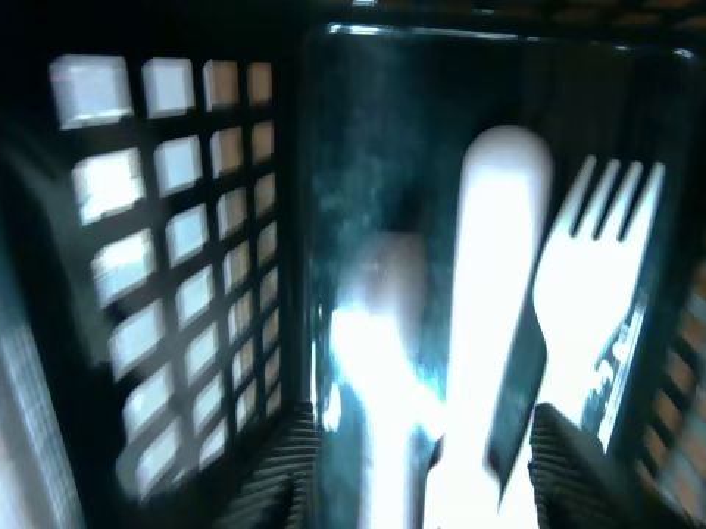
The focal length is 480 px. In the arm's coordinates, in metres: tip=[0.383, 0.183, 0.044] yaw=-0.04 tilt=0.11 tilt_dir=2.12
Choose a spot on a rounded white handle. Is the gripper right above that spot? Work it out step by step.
Rounded white handle: pixel (499, 294)
Where the gripper would land: (430, 321)
Gap right in the picture ≈ 0.020 m
Gap up in the picture ≈ 0.011 m
Picture right, in the arm's axes = (cos(yaw), sin(yaw)) = (cos(-0.04), sin(-0.04)) = (0.999, -0.040)
Picture up, in the arm's axes = (-sin(yaw), cos(yaw)) = (0.040, 0.999)
Move = gap right · picture right + gap up · picture up = 0.020 · (0.999, -0.040) + 0.011 · (0.040, 0.999) = (0.020, 0.010) m
Target = tip + move = (0.383, 0.183) + (0.020, 0.010) = (0.403, 0.193) m
Distance to move = √(0.020² + 0.010²) = 0.022 m
Lined up (within 0.02 m)? 0.022 ≥ 0.02, so no
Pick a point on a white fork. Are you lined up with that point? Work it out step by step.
White fork: pixel (590, 276)
Where the gripper would land: (430, 321)
Gap right in the picture ≈ 0.045 m
Gap up in the picture ≈ 0.016 m
Picture right, in the arm's axes = (cos(yaw), sin(yaw)) = (cos(-0.04), sin(-0.04)) = (0.999, -0.040)
Picture up, in the arm's axes = (-sin(yaw), cos(yaw)) = (0.040, 0.999)
Move = gap right · picture right + gap up · picture up = 0.045 · (0.999, -0.040) + 0.016 · (0.040, 0.999) = (0.046, 0.014) m
Target = tip + move = (0.383, 0.183) + (0.046, 0.014) = (0.429, 0.197) m
Distance to move = √(0.046² + 0.014²) = 0.048 m
Lined up (within 0.02 m)? 0.048 ≥ 0.02, so no
